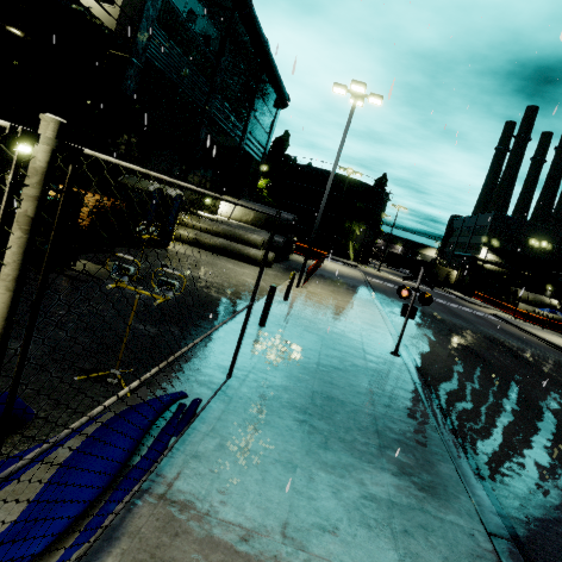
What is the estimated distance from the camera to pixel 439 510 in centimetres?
504

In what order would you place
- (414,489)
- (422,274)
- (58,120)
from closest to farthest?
1. (58,120)
2. (414,489)
3. (422,274)

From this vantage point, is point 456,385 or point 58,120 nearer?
point 58,120

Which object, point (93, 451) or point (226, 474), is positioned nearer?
point (93, 451)

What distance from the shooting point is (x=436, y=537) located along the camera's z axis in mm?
4536

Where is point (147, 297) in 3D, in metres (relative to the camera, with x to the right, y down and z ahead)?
(-3.61, 0.39, 10.89)

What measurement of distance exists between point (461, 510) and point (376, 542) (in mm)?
1685

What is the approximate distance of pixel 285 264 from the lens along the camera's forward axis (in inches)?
1110

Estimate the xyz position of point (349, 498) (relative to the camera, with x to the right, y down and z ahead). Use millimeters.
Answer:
(861, 2624, 4807)

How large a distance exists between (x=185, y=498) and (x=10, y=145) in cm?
1247

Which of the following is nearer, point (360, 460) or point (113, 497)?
point (113, 497)

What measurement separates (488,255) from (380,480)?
66054 mm

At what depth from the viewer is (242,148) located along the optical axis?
103 ft

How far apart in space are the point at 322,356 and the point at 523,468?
4721 mm

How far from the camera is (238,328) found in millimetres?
10039

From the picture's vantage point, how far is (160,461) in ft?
14.8

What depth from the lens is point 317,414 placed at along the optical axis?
6648 millimetres

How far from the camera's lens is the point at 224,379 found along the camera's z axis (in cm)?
700

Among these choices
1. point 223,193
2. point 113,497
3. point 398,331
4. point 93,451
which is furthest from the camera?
point 223,193

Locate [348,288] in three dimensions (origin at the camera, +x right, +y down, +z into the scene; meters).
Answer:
(4.44, 0.44, 24.38)

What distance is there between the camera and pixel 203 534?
12.5ft

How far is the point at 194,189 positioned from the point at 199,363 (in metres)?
5.00

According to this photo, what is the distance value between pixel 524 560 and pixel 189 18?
899 inches
